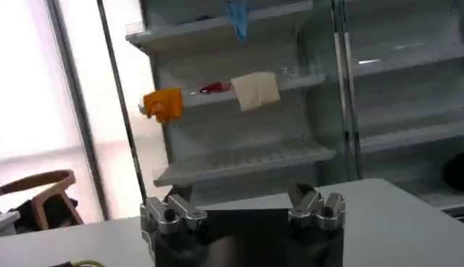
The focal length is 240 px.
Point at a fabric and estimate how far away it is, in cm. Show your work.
Pixel: (255, 85)
Edge pixels: (236, 95), (276, 84)
Span in the image = sqrt((276 - 236)^2 + (95 - 84)^2) = 41 px
Physical span: about 19.2 cm
Depth = focal length * physical span / span in the image = 240 * 19.2 / 41 = 112.4 cm
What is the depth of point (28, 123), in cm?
183.8
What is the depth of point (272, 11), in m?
1.109
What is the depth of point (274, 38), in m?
1.455
